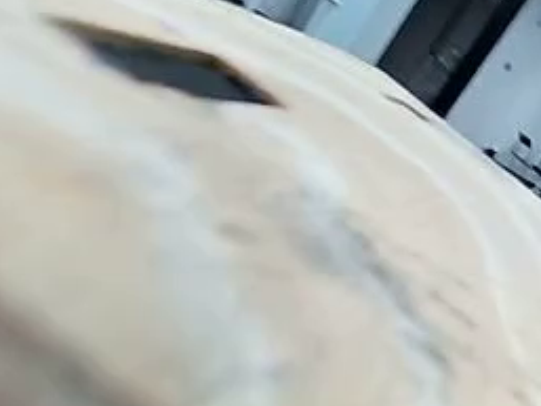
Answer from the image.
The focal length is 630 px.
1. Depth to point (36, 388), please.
4.4 cm.
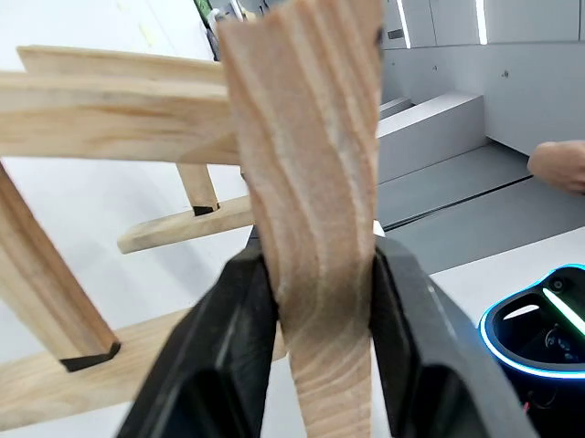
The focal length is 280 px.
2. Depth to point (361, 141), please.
6.3 cm.
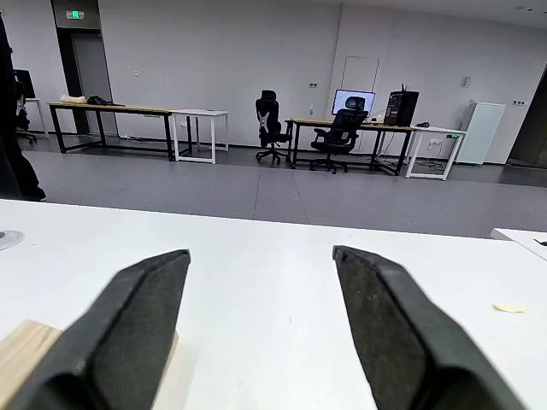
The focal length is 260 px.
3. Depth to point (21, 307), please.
26.4 cm.
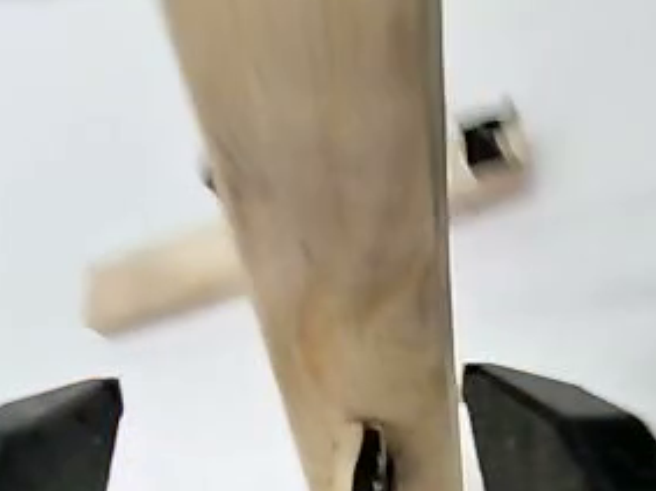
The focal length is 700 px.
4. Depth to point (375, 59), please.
8.0 cm.
